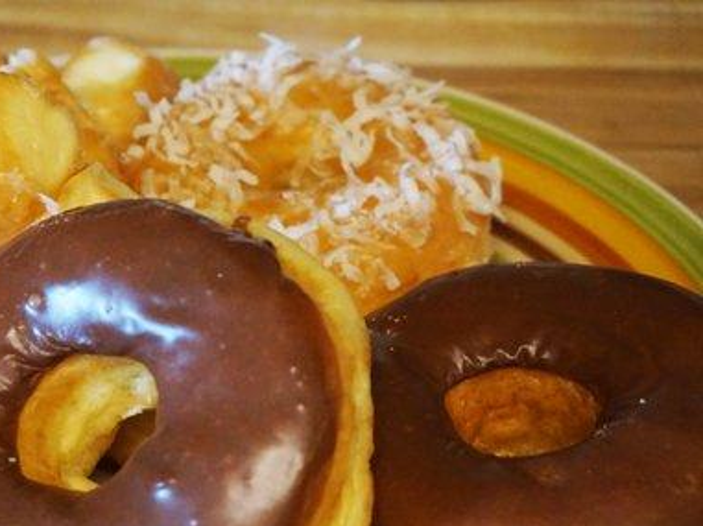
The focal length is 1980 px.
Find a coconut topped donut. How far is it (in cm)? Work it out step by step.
Pixel: (327, 163)
Edges: (146, 104), (489, 215)
Size in pixels = sqrt((489 - 146)^2 + (215 - 104)^2) = 361 px
Actual size: about 8.5 cm
Distance from the camera = focal length * actual size / size in pixels = 1980 * 8.5 / 361 = 46.6 cm
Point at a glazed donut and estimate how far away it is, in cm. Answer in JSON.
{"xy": [174, 502], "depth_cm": 34.4}
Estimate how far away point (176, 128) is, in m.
0.470
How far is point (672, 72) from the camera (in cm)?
58.4
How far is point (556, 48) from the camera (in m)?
0.603
